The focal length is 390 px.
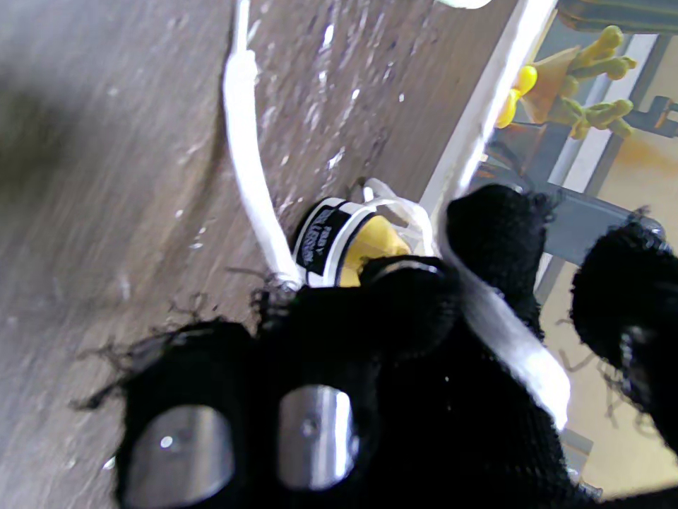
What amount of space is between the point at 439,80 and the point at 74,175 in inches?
13.62

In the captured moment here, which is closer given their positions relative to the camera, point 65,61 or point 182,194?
point 65,61

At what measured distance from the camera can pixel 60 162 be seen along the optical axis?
10.2 centimetres

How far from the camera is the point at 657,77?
17.59 inches

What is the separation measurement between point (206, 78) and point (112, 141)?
0.128 ft

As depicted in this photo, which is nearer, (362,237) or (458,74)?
(362,237)

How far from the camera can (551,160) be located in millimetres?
482

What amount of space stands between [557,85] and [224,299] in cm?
50.8

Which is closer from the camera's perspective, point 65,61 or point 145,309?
point 65,61

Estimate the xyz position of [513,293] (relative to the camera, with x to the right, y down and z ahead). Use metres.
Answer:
(0.039, 0.009, 0.083)

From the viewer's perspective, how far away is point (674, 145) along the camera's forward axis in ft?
1.432

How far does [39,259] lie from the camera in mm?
108

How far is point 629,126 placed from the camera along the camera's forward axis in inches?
17.87

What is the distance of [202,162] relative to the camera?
149 mm

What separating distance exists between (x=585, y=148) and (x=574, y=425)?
34.8 cm

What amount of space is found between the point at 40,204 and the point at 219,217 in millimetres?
75

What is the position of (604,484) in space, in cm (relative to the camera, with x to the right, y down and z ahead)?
(32.2, 27.9, 43.7)

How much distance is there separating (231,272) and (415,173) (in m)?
0.303

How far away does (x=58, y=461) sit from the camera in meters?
0.147

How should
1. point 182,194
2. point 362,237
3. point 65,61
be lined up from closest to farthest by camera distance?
1. point 65,61
2. point 182,194
3. point 362,237

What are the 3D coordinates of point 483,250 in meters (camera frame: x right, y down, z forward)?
(0.032, -0.001, 0.083)

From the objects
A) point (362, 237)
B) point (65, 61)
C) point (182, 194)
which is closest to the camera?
point (65, 61)

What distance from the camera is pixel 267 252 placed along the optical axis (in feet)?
0.731
